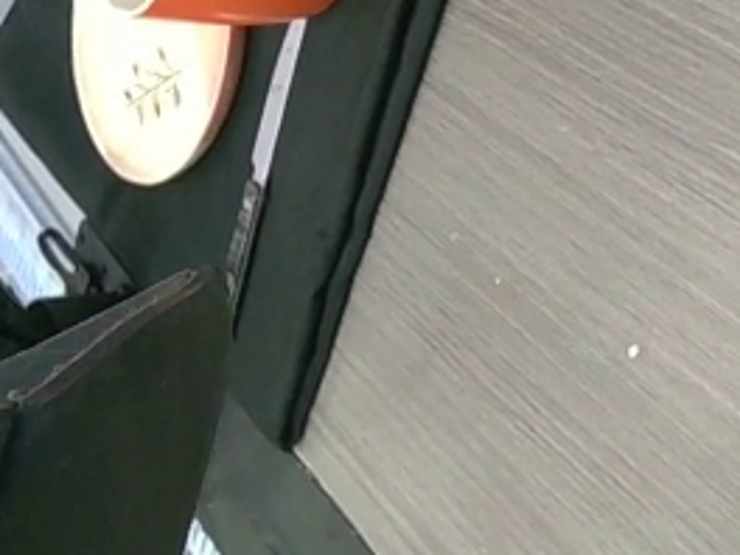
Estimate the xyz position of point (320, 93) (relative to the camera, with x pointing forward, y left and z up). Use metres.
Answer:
(0.569, 0.024, 0.095)

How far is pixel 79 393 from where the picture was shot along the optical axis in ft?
0.367

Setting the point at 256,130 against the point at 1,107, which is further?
the point at 1,107

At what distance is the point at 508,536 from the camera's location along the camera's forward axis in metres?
0.497

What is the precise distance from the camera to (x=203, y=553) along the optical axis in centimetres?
71.2

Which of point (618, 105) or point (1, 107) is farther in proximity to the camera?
point (1, 107)

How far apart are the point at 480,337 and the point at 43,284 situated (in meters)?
0.473

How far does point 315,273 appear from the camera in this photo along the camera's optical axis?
0.581 m

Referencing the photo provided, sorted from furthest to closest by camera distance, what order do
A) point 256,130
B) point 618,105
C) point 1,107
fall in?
point 1,107 → point 256,130 → point 618,105

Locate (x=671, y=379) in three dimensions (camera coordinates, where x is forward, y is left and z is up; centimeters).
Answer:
(41.5, -11.6, -4.0)

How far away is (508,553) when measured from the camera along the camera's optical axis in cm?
49.8

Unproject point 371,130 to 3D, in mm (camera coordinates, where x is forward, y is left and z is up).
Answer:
(535, -1, 71)

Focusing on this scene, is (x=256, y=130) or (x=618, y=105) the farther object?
(x=256, y=130)

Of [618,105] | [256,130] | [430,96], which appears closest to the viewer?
[618,105]

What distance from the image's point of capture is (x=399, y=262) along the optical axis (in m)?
0.543

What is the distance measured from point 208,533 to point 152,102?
0.265 metres

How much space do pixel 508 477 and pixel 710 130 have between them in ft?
0.614

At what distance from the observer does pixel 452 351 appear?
516mm

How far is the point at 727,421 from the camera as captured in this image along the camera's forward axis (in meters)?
0.396

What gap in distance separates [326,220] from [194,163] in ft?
0.455

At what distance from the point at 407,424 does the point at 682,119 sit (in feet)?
0.722

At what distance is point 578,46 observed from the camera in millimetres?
438

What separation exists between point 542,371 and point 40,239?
51.4cm
